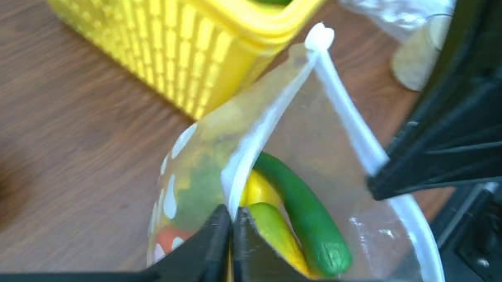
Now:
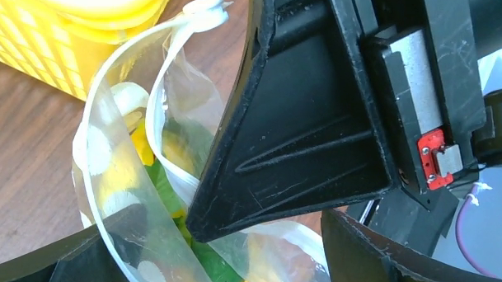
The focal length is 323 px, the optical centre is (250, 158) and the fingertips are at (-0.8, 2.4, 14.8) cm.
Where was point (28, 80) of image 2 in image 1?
[162, 101]
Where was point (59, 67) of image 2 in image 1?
[198, 84]
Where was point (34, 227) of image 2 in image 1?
[139, 206]
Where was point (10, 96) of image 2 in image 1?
[147, 109]
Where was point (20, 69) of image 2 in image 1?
[160, 91]
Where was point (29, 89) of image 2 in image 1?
[160, 107]
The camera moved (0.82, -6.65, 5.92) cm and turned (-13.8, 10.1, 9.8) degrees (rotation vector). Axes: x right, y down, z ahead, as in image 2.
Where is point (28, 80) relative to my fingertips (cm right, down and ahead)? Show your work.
Match in image 1: (162, 101)
Lens distortion: small
Without the rotation = (162, 101) rotated by (13.8, -10.1, -9.8) degrees = (71, 32)
Disparity in y = 32 − 80 = -48 px
Pixels from centre = 32 − 158 = -126 px
Depth = (focal length × move down − pixels from centre × move ahead) / disparity = (323 × (-6.65) − (-126) × 5.92) / (-48) = (-2147.95 − (-745.92)) / (-48) = -1402.03 / (-48) = 29.2 cm
Right of the camera ≈ -20.5 cm
Down from the camera ≈ -7.2 cm
From the fingertips = (right, down, depth) − fingertips = (-20.5, -7.2, 29.2) − (-0.8, 2.4, 14.8) = (-19.7, -9.6, 14.4) cm
Is that point where the fingertips would close? no
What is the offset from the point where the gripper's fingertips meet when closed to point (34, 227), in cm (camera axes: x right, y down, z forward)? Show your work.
Match in image 1: (139, 206)
Lens distortion: small
Without the rotation = (139, 206) rotated by (13.8, -10.1, -9.8) degrees = (77, 153)
Disparity in y = 153 − 227 = -74 px
Pixels from centre = 153 − 158 = -5 px
Depth = (focal length × move down − pixels from centre × move ahead) / disparity = (323 × (-6.65) − (-5) × 5.92) / (-74) = (-2147.95 − (-29.6)) / (-74) = -2118.35 / (-74) = 28.6 cm
Right of the camera ≈ -19.5 cm
Down from the camera ≈ 6.2 cm
From the fingertips = (right, down, depth) − fingertips = (-19.5, 6.2, 28.6) − (-0.8, 2.4, 14.8) = (-18.7, 3.8, 13.8) cm
Is that point where the fingertips would close? no
